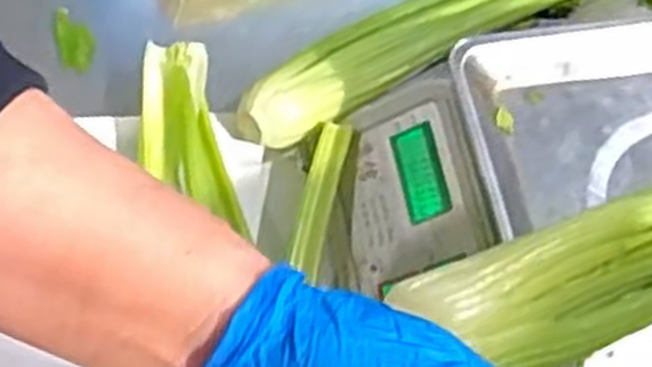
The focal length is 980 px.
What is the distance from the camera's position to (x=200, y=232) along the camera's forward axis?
30.8cm

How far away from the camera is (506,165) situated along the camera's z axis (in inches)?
22.46

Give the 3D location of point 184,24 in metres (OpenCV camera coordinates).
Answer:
(-0.104, -0.117, 0.718)

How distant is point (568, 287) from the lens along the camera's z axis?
49.2 cm

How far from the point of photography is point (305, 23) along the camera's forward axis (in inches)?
29.32

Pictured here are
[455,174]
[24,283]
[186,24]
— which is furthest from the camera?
[186,24]

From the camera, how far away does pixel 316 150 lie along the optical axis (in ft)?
2.101

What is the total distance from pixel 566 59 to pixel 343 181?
14.8cm

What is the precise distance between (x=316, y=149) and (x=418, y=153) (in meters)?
0.069

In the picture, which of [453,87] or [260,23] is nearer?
[453,87]

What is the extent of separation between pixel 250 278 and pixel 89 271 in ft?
0.167

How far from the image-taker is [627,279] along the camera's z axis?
50.4 centimetres

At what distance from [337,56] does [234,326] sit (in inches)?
14.86

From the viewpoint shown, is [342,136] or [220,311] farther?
[342,136]

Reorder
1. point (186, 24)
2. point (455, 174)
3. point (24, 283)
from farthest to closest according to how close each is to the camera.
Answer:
point (186, 24) > point (455, 174) > point (24, 283)

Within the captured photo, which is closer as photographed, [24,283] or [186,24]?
[24,283]

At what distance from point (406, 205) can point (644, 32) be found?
169mm

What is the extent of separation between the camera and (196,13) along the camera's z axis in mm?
715

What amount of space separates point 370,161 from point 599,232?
6.39 inches

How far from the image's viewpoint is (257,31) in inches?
29.02

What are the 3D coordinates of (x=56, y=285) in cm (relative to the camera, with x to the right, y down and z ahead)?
(-8.4, 3.2, 29.8)

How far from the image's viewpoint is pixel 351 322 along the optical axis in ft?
0.988

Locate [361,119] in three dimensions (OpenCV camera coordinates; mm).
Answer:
(21, -40, 631)
